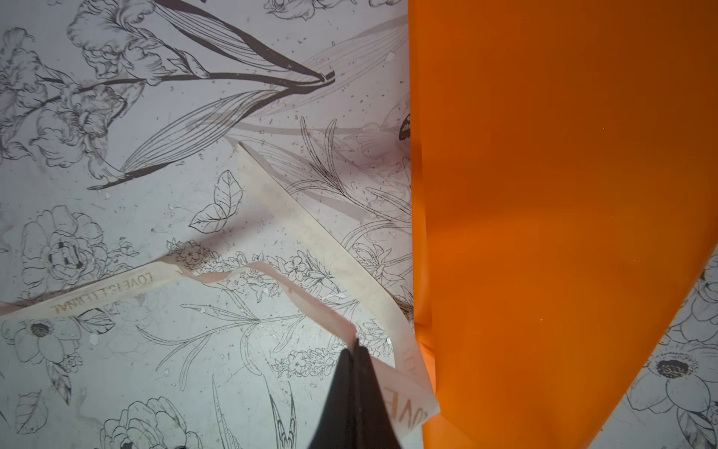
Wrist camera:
In the actual world, the spot at (346, 102) is how far from the cream ribbon seen at (303, 217)? -> 10.5 centimeters.
What's the depth to the cream ribbon seen at (303, 217)? -> 23.6 centimeters.
How much is the distance from the spot at (319, 328) to the spot at (278, 39)? -> 25.4 centimeters.
